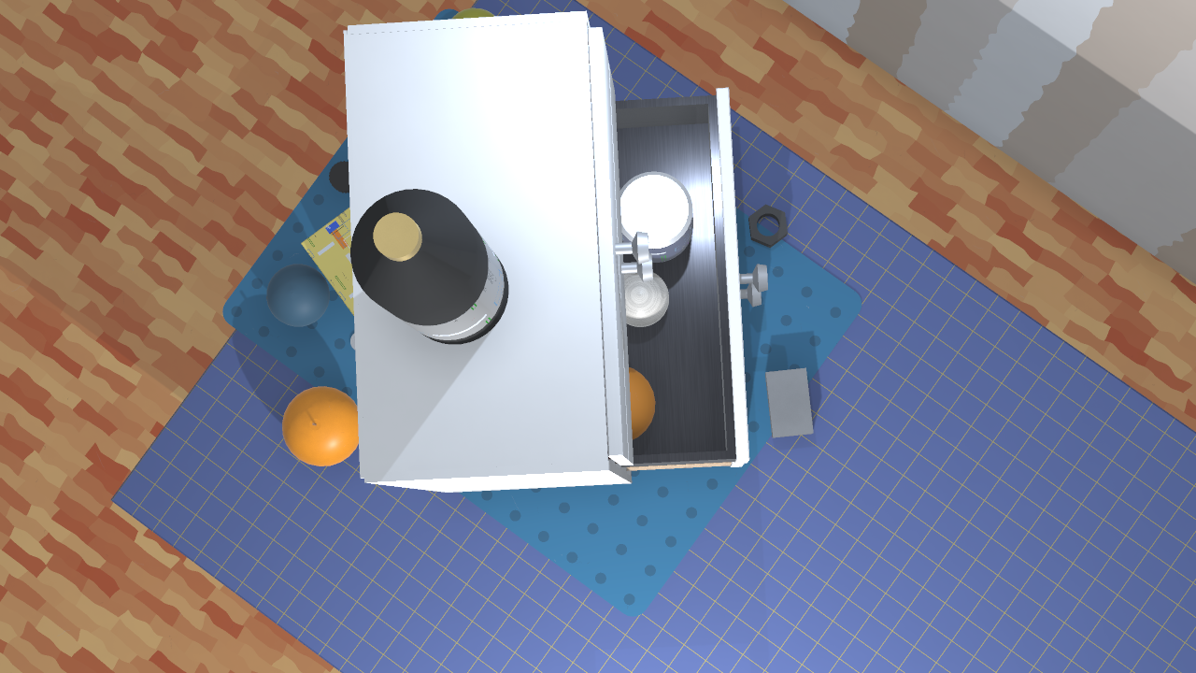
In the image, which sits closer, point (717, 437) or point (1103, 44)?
point (717, 437)

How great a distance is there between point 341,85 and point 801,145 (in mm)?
686

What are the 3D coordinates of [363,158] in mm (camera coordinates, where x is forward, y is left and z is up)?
(1627, 191, 145)

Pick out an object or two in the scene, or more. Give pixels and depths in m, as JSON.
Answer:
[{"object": "can", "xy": [657, 213], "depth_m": 1.887}, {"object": "cap", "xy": [340, 177], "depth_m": 2.145}]

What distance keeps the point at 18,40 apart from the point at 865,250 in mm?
1489

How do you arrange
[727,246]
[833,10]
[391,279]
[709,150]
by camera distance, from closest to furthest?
1. [391,279]
2. [727,246]
3. [709,150]
4. [833,10]

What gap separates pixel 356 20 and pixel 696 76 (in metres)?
0.514

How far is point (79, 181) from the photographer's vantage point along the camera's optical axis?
2.969 m

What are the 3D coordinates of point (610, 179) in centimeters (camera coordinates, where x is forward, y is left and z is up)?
(165.1, -1.0, 13.0)

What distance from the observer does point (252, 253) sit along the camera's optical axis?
2.945 m

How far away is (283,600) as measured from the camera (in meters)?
2.122

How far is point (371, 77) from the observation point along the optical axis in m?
1.633

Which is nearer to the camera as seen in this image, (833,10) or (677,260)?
(677,260)

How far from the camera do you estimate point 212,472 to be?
7.018 feet

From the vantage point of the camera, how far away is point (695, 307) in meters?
1.987

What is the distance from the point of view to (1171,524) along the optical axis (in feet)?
6.828

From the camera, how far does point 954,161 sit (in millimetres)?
2903

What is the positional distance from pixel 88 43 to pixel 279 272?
41.46 inches
